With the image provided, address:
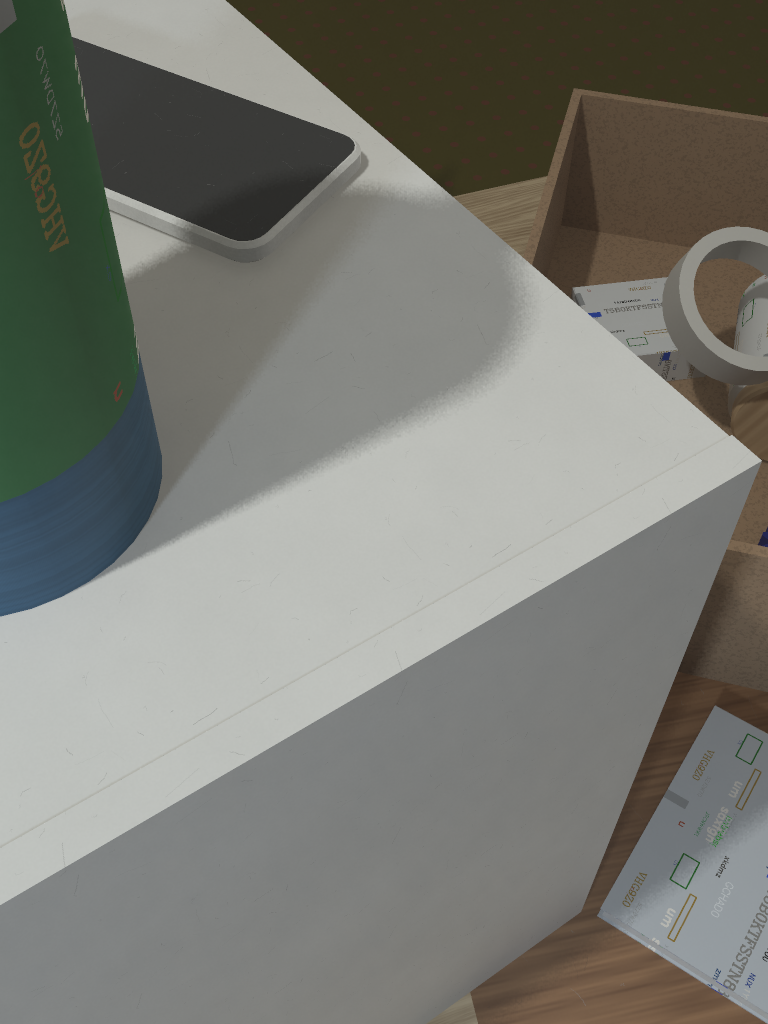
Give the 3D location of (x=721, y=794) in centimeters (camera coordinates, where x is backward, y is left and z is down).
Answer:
(-61.4, -18.0, 15.1)

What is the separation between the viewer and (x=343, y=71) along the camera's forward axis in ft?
7.28

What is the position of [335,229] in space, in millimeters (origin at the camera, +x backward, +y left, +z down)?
(-375, 16, -92)

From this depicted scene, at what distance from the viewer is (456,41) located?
229.1 centimetres

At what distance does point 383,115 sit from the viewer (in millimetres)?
2126

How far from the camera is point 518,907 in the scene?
500 mm

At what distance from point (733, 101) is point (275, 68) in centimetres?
196.0

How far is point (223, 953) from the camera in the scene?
0.33m

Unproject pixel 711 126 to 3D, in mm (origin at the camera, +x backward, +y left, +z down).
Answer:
(-832, -237, -279)

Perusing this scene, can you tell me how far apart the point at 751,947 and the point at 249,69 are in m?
0.46

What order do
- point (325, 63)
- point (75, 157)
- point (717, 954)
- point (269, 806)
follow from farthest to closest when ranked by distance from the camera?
point (325, 63) > point (717, 954) > point (269, 806) > point (75, 157)

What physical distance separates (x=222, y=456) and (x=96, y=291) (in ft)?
0.26

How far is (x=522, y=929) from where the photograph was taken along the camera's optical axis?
0.53 m

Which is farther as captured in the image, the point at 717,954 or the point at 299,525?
the point at 717,954

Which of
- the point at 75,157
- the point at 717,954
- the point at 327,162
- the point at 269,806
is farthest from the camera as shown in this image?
the point at 717,954

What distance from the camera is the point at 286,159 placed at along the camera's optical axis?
0.39m

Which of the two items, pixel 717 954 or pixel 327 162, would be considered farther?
pixel 717 954

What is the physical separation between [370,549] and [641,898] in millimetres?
364

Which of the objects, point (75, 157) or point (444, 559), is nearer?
point (75, 157)

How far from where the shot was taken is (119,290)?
0.26m

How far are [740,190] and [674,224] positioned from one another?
0.06 metres

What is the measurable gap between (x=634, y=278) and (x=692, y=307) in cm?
21.6

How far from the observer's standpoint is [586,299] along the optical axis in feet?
2.72
